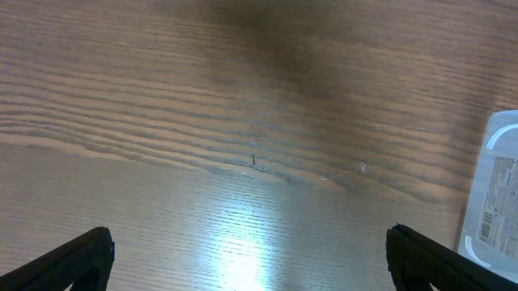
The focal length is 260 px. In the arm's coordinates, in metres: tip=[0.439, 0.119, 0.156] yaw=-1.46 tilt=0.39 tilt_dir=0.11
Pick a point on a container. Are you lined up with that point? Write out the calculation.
Container: pixel (488, 243)
Spot straight below the gripper: (259, 169)
Error right in the image: about 0.206 m
Error up in the image: about -0.060 m
Image right, in the arm's axes = (cos(yaw), sin(yaw)) = (cos(-1.46), sin(-1.46)) = (0.111, -0.994)
Image up, in the arm's axes = (-sin(yaw), cos(yaw)) = (0.994, 0.111)
Move = error right * image right + error up * image up = 0.206 * (0.111, -0.994) + (-0.060) * (0.994, 0.111) = (-0.037, -0.211) m
Target = tip + move = (0.439, 0.119) + (-0.037, -0.211) = (0.402, -0.092) m
Length of the move = sqrt((-0.037)^2 + (-0.211)^2) = 0.214 m
Lined up (within 0.02 m)? 0.214 >= 0.02, so no
